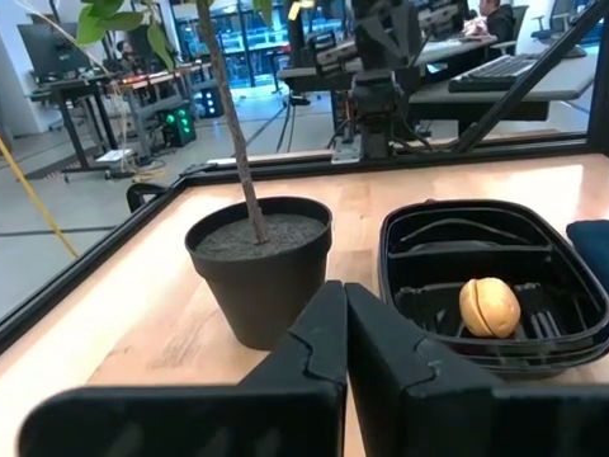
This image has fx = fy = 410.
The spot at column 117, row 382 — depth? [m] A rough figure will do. Approximately 0.33 m.
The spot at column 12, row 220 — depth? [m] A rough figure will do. Approximately 3.66 m.
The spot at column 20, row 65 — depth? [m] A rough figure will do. Approximately 5.46 m.
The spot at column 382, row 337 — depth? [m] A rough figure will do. Approximately 0.07 m.
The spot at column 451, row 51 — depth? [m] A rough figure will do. Approximately 1.14 m.
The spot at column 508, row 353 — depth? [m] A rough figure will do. Approximately 0.25 m.
